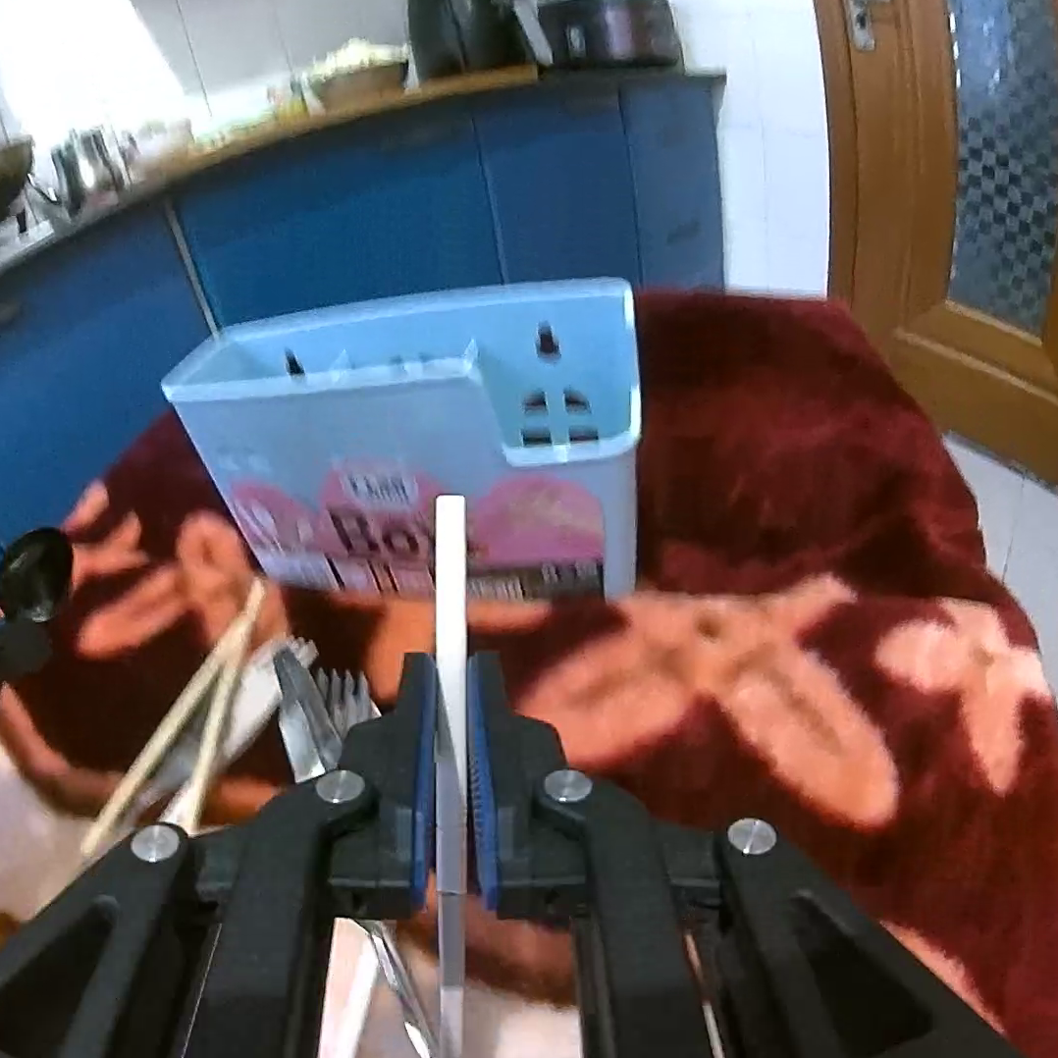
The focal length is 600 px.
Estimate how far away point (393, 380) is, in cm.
19.2
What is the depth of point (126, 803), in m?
0.199
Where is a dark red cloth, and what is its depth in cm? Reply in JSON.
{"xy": [844, 684], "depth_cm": 17.5}
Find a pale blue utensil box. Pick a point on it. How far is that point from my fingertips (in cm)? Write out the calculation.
Where the fingertips would meet: at (450, 683), depth ≈ 12.9 cm
Pale blue utensil box: at (332, 423), depth ≈ 21.3 cm
Forward = object depth − fingertip depth = 21.3 − 12.9 = 8.4 cm
Right of the fingertips ≈ -4.2 cm
Down from the fingertips ≈ -7.0 cm
Distance = √(forward² + right² + down²) = √(8.4² + (-4.2)² + (-7.0)²) = 11.7 cm
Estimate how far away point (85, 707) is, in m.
0.246
